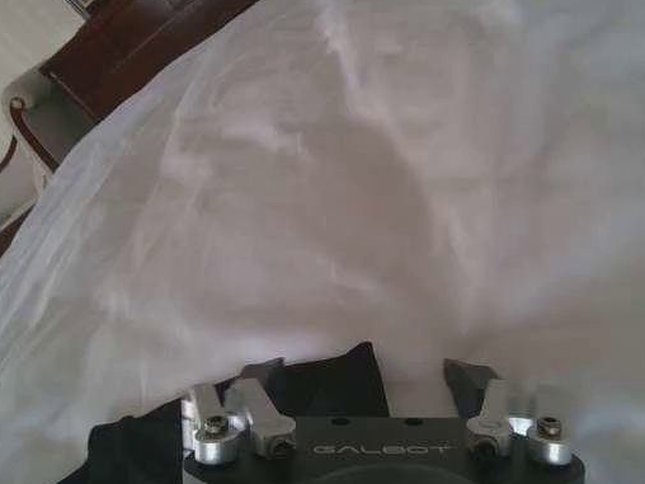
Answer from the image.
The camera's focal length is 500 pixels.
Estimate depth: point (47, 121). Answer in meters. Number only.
2.681

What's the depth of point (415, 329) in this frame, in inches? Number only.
8.7

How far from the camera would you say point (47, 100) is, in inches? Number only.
106.2

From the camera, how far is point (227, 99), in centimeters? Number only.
65.2

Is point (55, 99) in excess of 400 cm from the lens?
no

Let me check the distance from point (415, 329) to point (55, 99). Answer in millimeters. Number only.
3069

